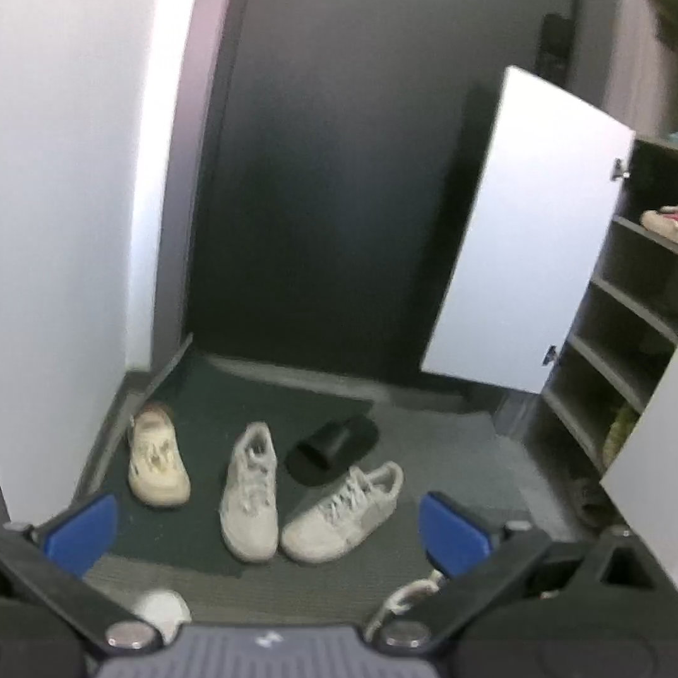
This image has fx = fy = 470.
Relative to the white sneaker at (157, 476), is the camera's pointing error a rightward one?
Answer:
Yes
Which is nearer the right edge of the frame, the shoe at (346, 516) or the white sneaker?
Answer:
The shoe
